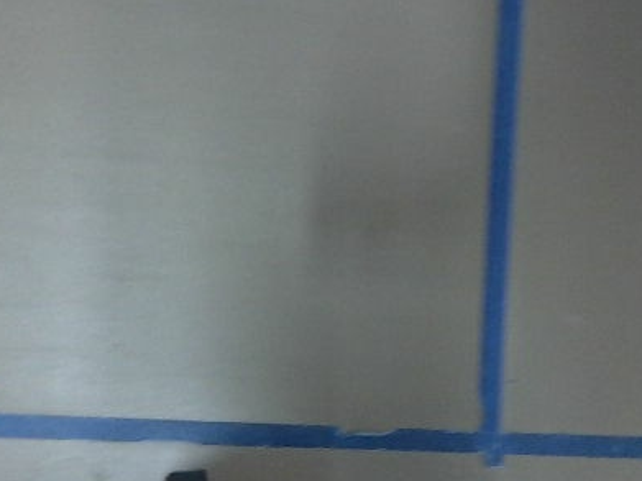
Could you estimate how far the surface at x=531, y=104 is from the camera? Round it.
From the look of it, the surface at x=531, y=104 is 0.30 m from the camera.

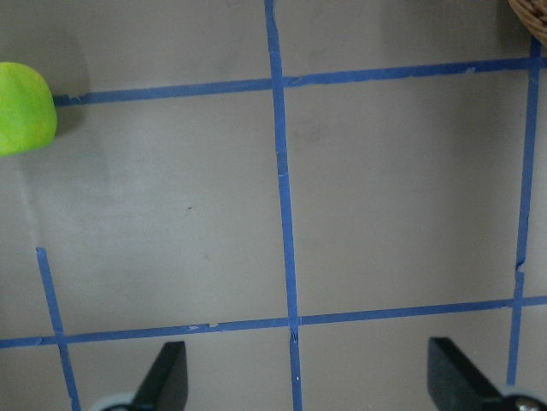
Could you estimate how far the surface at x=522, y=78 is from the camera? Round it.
From the look of it, the surface at x=522, y=78 is 0.37 m from the camera.

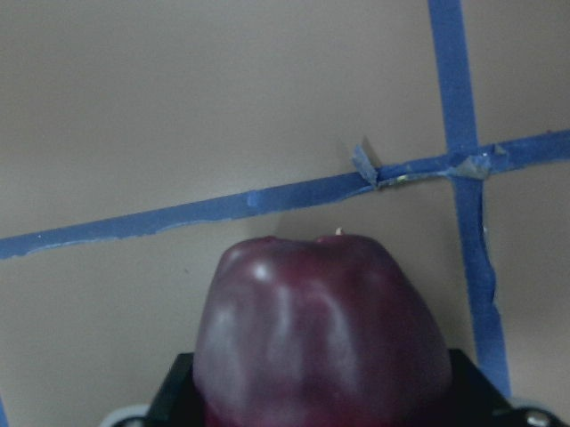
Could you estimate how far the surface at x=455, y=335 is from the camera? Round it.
From the look of it, the surface at x=455, y=335 is 0.15 m from the camera.

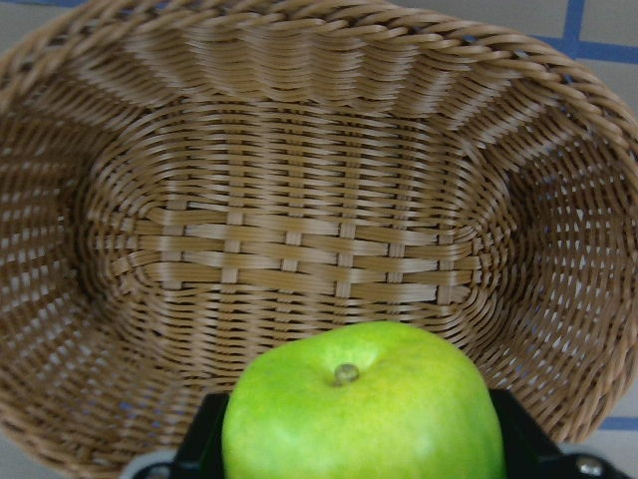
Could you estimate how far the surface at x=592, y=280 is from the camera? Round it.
From the look of it, the surface at x=592, y=280 is 0.26 m from the camera.

